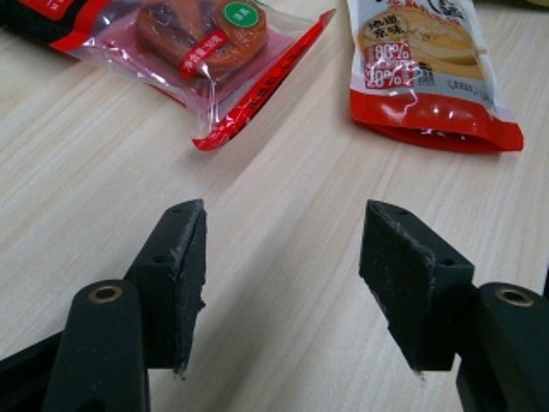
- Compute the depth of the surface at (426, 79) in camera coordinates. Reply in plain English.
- The camera is 18.9 centimetres from the surface at (426, 79).
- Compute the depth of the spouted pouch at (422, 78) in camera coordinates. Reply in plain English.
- The camera is 18.9 centimetres from the spouted pouch at (422, 78).
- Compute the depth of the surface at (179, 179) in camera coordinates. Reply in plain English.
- The camera is 15.6 centimetres from the surface at (179, 179).
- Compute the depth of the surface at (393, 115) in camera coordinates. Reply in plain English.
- The camera is 18.2 centimetres from the surface at (393, 115).
